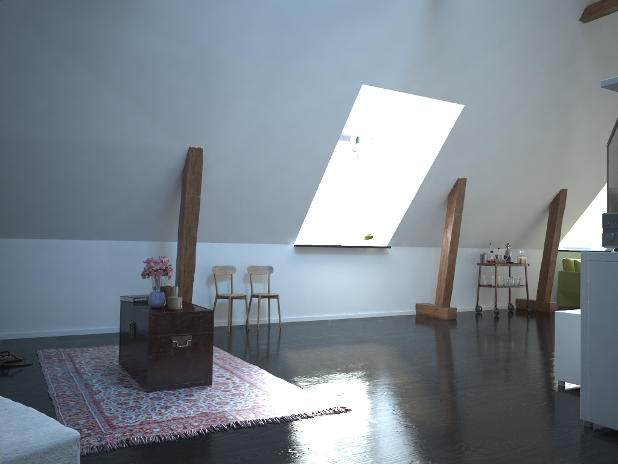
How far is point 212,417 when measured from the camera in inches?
112

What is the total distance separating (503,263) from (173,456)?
6.40 m

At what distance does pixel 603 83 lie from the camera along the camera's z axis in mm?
2932

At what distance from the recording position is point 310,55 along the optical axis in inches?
197

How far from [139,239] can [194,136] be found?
1.33 meters

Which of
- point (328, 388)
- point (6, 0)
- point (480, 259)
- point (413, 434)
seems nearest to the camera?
point (413, 434)

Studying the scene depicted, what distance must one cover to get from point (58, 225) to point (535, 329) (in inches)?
211

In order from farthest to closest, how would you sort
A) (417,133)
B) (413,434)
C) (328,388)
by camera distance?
(417,133), (328,388), (413,434)

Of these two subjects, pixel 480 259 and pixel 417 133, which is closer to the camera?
pixel 417 133

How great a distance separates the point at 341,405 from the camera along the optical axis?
312 cm

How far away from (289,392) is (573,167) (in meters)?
6.24

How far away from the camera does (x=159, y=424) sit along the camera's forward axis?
8.96 ft

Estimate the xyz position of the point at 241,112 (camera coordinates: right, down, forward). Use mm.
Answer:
(-646, -1149, 5134)

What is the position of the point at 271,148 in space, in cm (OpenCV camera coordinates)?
(-38, -87, 554)

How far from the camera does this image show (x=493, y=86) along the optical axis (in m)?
6.14

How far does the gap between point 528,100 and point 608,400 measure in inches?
184

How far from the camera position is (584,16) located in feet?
19.3

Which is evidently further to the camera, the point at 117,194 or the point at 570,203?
the point at 570,203

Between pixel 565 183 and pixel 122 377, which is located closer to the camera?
pixel 122 377

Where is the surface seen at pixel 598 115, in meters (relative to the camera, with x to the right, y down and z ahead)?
(3.89, -1.56, 7.20)

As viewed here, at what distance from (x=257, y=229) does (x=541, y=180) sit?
4252 millimetres

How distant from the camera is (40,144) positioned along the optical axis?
4608 millimetres

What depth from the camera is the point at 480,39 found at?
5636mm
